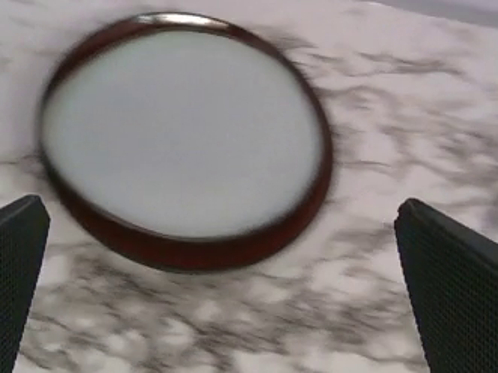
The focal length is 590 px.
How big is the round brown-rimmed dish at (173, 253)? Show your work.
Actual span: about 19.8 cm
Edges: (38, 142), (331, 142)
Span in pixels = 331 - 38 = 293 px
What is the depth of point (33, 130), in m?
0.398
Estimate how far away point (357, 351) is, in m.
0.369
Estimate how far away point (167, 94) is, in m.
0.410
